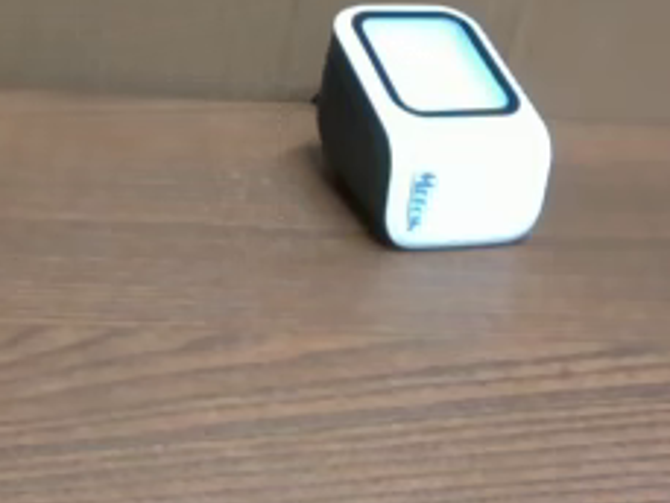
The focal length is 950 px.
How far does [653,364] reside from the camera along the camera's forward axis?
1.498ft

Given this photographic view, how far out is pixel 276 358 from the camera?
402 mm

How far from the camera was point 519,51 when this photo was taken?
66.8 centimetres

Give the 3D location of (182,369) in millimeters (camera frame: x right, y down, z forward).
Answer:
(-62, 48, 383)

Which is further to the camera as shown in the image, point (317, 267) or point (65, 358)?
point (317, 267)

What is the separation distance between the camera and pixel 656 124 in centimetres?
71.6

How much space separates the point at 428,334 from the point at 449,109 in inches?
4.76

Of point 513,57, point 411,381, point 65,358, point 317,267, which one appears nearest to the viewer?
point 65,358

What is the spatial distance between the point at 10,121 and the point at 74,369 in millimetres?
236

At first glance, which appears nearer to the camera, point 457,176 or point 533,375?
point 533,375

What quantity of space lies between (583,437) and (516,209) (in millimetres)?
145

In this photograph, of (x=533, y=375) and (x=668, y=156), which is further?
(x=668, y=156)

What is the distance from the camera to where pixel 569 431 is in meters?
0.402

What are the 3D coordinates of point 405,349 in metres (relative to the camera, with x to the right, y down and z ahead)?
(0.028, 0.042, 0.428)

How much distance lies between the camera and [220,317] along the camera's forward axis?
0.418 metres

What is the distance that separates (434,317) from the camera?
0.453 meters

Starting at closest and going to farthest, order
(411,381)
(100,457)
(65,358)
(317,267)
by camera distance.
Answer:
(100,457) < (65,358) < (411,381) < (317,267)

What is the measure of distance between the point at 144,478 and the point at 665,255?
32.9 cm

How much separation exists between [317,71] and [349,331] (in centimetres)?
26.0

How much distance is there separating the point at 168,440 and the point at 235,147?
257 mm

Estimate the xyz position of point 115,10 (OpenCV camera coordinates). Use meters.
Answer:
(-0.137, -0.153, 0.584)

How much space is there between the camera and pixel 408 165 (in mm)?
476

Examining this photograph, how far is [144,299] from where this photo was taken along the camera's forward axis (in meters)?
0.417
